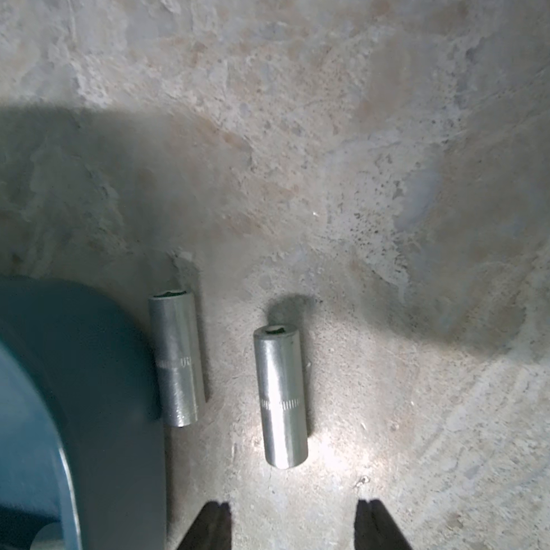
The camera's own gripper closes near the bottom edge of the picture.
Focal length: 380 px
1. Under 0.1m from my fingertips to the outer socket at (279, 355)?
Yes
